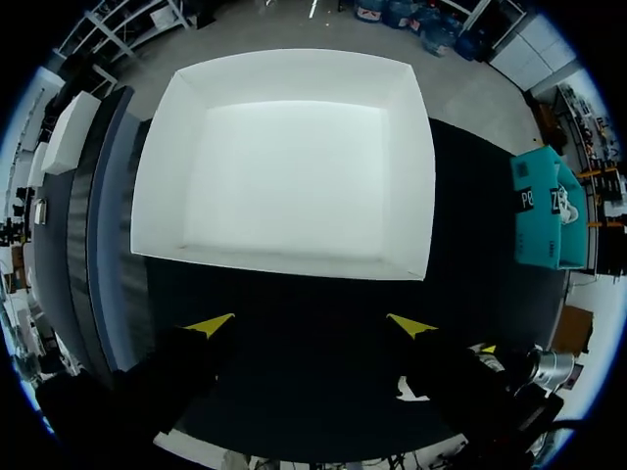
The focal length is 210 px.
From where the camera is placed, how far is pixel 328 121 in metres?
0.337

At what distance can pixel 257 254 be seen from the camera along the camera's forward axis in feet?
1.071

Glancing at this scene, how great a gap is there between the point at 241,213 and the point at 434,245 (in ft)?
1.175

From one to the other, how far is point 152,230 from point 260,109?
0.294 meters

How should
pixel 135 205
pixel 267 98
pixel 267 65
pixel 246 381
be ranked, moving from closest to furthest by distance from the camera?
pixel 135 205
pixel 267 65
pixel 267 98
pixel 246 381

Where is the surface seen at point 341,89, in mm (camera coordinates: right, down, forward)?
(53, -267, 293)

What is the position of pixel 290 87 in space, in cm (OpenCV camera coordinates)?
(-3.8, -27.3, 29.6)

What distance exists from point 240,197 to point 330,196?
156 mm

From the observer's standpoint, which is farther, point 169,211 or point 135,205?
point 169,211

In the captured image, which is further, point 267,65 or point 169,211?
point 169,211

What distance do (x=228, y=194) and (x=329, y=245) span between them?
0.199 m

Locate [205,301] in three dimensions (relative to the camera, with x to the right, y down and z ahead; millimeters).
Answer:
(-205, 117, 349)

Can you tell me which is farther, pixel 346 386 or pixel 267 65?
pixel 346 386

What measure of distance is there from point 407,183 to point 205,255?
0.987 ft

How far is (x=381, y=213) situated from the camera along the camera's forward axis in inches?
13.44

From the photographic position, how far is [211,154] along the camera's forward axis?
34.0 centimetres

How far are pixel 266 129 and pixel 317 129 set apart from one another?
0.309ft

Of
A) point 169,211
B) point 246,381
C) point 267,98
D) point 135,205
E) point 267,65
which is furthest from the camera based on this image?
point 246,381

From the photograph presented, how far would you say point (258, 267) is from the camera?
208mm

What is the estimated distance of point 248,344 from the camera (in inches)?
13.78

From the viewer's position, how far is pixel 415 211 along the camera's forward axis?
237 millimetres

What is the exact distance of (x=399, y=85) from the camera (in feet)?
0.806

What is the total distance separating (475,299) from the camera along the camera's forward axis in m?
0.346
